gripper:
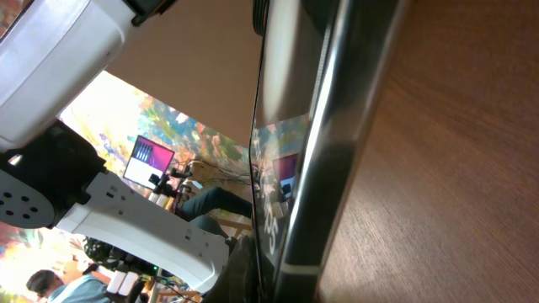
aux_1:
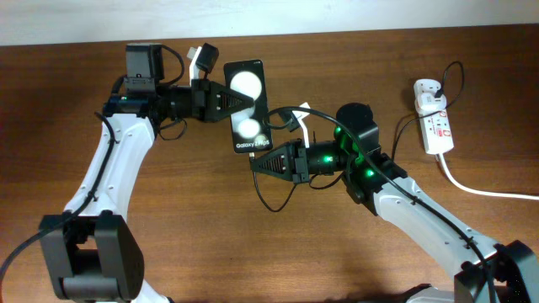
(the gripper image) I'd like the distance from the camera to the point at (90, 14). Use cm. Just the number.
19.5
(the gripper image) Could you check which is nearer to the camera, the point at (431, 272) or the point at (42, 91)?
point at (42, 91)
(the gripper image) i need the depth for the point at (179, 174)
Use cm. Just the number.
215.6
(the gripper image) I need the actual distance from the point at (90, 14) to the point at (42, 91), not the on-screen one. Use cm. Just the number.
7.8
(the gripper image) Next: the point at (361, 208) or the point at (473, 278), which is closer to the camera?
point at (473, 278)
